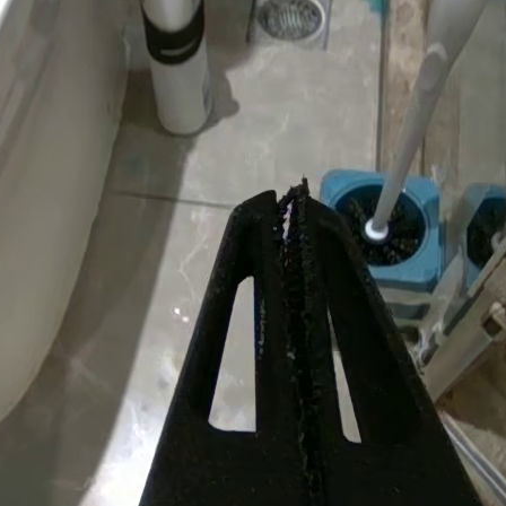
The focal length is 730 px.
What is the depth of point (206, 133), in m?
0.838
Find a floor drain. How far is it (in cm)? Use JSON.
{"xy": [290, 7], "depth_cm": 90.9}
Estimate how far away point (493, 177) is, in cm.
44.7
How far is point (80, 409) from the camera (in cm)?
71.1
